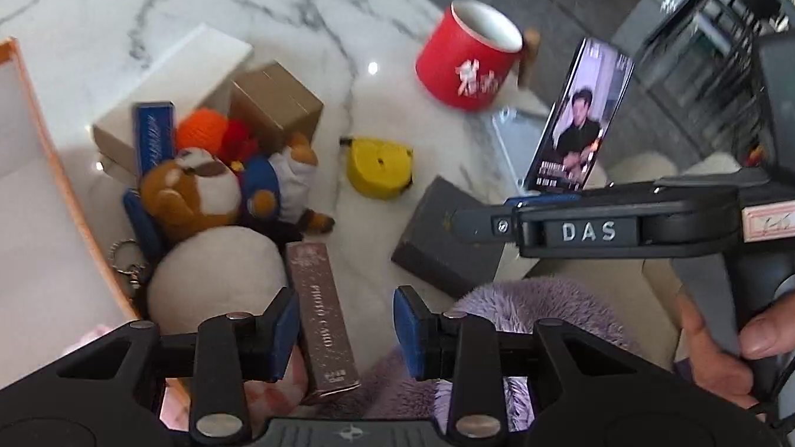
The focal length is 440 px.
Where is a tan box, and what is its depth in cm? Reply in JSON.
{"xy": [278, 107], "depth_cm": 30.7}
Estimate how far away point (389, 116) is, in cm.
42.3
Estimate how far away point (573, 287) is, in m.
0.244
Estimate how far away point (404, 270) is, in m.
0.332
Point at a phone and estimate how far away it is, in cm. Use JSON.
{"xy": [600, 73], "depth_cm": 33.9}
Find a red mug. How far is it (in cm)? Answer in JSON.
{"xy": [475, 46], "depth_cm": 38.8}
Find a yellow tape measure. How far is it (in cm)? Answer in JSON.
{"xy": [377, 166], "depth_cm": 35.5}
